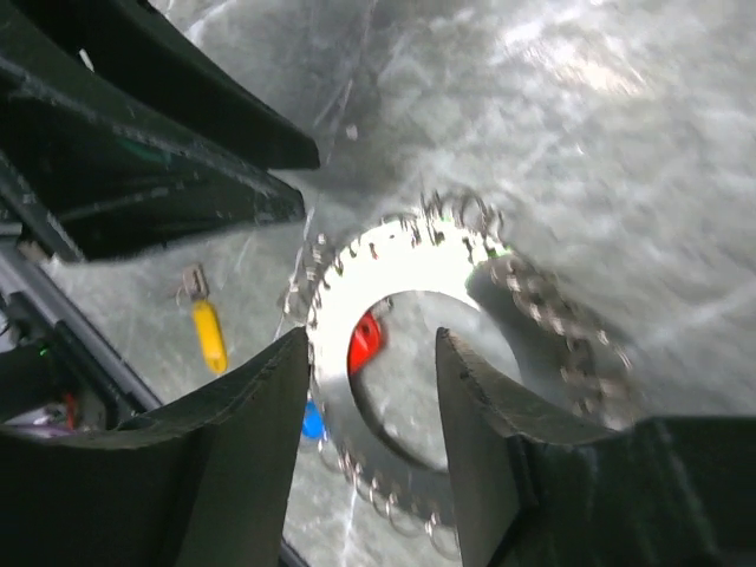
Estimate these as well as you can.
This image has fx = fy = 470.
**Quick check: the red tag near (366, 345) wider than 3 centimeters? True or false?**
false

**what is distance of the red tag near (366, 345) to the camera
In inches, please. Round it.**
around 9 inches

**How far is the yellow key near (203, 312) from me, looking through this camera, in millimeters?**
around 295 millimeters

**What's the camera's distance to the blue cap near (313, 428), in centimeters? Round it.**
around 26 centimeters

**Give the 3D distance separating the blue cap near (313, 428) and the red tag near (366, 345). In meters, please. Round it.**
around 0.07 meters

